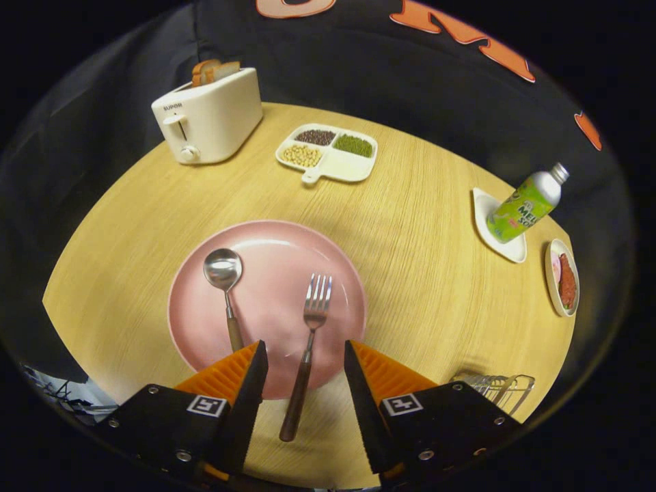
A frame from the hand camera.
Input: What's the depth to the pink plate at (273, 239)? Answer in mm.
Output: 253 millimetres
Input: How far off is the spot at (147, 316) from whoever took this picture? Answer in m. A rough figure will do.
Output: 0.20 metres
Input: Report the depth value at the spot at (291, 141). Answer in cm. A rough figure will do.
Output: 36 centimetres
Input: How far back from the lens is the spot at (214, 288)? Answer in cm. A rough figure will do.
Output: 22 centimetres
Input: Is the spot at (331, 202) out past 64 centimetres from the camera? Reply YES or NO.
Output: NO
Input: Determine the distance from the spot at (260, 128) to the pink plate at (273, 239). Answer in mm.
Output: 342 millimetres
